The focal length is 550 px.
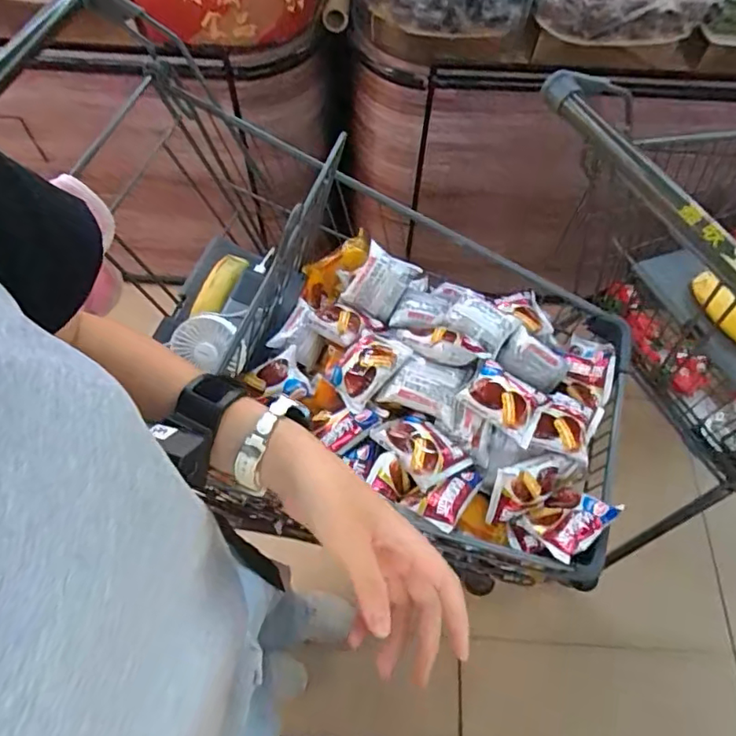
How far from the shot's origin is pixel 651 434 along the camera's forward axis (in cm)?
146.2

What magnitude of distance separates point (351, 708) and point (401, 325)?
0.90 meters

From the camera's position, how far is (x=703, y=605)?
1.23 metres

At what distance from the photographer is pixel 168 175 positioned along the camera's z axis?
1.21 m

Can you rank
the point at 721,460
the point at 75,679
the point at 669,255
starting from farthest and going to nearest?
the point at 721,460
the point at 669,255
the point at 75,679

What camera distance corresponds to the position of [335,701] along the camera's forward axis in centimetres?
117.8

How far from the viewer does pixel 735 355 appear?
0.77 meters

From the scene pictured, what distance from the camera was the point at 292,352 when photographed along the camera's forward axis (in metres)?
0.73

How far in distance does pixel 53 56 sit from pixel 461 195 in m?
0.84

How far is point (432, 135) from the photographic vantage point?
1106mm

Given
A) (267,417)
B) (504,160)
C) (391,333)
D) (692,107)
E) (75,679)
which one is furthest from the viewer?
(504,160)

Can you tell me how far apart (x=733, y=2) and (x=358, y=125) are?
67.9 centimetres

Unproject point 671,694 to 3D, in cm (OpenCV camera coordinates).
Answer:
(63.5, 68.3, 115.6)

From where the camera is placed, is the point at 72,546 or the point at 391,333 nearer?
the point at 72,546

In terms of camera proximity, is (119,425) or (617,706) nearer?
(119,425)

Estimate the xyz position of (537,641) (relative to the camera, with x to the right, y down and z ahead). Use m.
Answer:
(0.374, 0.603, 1.221)

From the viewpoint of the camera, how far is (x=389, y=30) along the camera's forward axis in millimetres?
964

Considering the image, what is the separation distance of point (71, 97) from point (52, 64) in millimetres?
57

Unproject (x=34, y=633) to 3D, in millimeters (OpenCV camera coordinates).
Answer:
(-116, 92, 192)

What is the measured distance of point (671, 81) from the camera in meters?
1.02

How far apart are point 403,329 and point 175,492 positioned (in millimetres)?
462

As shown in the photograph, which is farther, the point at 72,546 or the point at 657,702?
the point at 657,702

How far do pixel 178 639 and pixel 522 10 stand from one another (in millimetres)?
1020
